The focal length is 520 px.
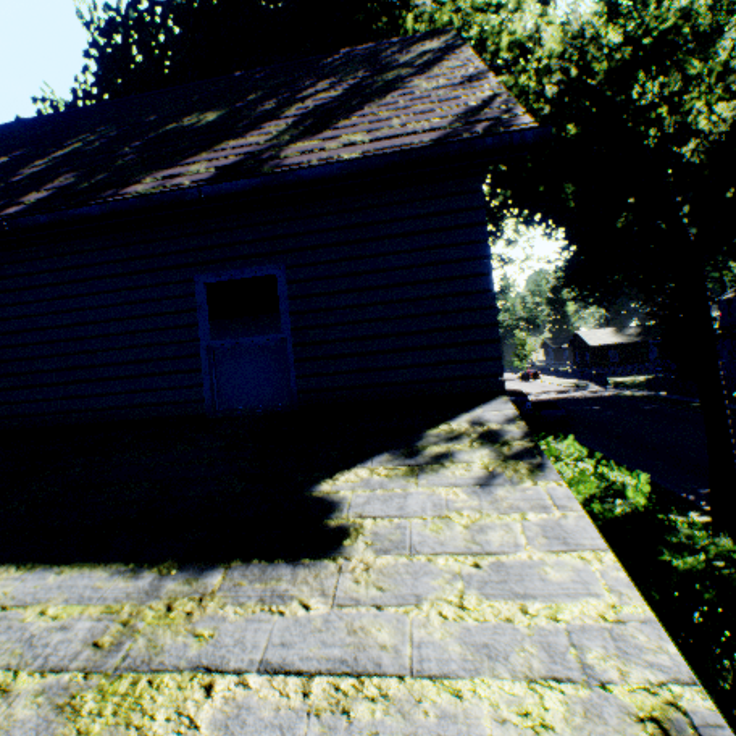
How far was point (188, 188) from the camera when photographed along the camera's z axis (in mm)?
5223

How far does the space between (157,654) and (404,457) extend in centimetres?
218

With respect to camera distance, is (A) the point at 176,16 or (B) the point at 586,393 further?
(B) the point at 586,393

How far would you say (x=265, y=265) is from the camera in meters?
5.41

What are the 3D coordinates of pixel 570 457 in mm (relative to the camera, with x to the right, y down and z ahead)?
(5007, 2201, 13691)

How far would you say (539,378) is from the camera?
7837 centimetres

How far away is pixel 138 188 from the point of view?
547 centimetres

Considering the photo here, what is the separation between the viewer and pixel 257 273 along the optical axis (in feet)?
17.8

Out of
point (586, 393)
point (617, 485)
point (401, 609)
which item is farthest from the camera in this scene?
point (586, 393)

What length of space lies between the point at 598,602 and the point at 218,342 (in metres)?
4.31

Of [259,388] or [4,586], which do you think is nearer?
[4,586]

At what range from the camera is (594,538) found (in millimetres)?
2665

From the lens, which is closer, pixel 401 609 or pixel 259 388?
pixel 401 609

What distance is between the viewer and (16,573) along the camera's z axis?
9.06 feet

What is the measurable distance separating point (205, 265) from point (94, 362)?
1.73 metres

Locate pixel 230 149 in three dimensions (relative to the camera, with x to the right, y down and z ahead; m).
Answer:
(-1.70, -2.69, 6.06)

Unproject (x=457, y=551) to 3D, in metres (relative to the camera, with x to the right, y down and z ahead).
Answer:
(0.43, 0.89, 2.65)

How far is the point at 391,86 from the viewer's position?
718 cm

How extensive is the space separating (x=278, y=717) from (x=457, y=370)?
3848mm

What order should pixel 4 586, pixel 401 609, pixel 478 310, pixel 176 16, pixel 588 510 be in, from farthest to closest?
pixel 176 16, pixel 588 510, pixel 478 310, pixel 4 586, pixel 401 609

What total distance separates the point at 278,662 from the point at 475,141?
173 inches

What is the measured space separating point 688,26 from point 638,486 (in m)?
11.3

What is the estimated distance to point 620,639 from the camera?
79.4 inches
